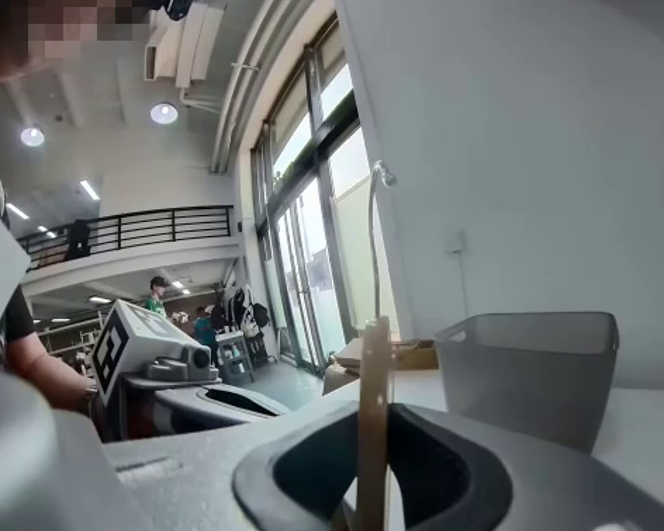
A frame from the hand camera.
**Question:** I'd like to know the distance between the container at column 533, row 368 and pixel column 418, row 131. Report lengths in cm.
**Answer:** 108

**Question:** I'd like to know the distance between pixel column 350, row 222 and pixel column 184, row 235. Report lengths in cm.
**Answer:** 474

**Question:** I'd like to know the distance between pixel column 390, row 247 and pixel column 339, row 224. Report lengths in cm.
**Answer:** 110

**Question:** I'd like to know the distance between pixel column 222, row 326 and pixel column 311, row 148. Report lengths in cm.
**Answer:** 346

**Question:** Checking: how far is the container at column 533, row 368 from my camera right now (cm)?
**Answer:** 21

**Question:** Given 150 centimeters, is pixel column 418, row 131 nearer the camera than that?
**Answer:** yes

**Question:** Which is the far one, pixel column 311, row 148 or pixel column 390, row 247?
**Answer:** pixel column 311, row 148

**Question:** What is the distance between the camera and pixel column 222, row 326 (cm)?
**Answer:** 391

